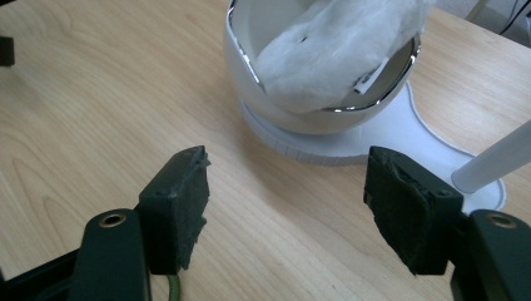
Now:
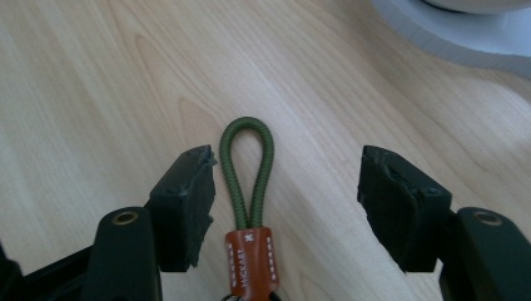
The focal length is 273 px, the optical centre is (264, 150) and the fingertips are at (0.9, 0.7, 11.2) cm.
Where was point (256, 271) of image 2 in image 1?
out of view
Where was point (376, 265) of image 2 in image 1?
out of view
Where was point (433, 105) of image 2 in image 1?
[315, 206]
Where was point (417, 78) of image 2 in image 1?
[298, 185]
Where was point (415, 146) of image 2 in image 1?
[305, 246]
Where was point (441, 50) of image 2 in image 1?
[310, 159]
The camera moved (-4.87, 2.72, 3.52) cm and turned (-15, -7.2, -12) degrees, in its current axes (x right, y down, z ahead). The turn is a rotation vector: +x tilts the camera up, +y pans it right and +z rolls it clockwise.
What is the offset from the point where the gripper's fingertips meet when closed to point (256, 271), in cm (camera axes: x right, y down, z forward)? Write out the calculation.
In image 1: out of view, so can't triangulate
Estimated depth ≈ 14.1 cm
Right of the camera = (x - centre x) * depth / focal length = (256 - 264) * 14.1 / 273 = -0.4 cm
Down from the camera = (y - centre y) * depth / focal length = (271 - 150) * 14.1 / 273 = 6.2 cm
From the fingertips = (right, down, depth) - fingertips = (-0.4, 6.2, 14.1) - (0.9, 0.7, 11.2) = (-1.3, 5.5, 2.9) cm
Would closing now pinch that exact spot? no
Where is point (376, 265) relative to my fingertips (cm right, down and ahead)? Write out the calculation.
In image 1: out of view, so can't triangulate
Estimated depth ≈ 15.1 cm
Right of the camera = (x - centre x) * depth / focal length = (376 - 264) * 15.1 / 273 = 6.2 cm
Down from the camera = (y - centre y) * depth / focal length = (265 - 150) * 15.1 / 273 = 6.4 cm
From the fingertips = (right, down, depth) - fingertips = (6.2, 6.4, 15.1) - (0.9, 0.7, 11.2) = (5.3, 5.7, 3.9) cm
Would closing now pinch that exact spot? no
